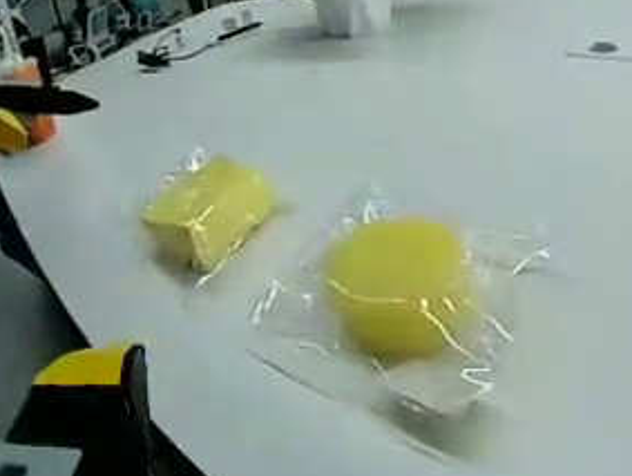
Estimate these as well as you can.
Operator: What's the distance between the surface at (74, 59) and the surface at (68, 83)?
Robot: 4687 mm.
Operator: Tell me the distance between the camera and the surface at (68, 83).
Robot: 1336 mm.
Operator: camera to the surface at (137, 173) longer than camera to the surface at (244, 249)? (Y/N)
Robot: Y.
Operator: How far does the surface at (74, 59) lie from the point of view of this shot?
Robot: 5096 mm.
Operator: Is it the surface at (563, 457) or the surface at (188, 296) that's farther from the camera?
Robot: The surface at (188, 296).
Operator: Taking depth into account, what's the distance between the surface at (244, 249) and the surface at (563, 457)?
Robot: 264 mm.
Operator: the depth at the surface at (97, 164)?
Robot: 619 mm.
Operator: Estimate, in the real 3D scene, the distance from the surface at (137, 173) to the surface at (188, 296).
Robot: 270 mm.
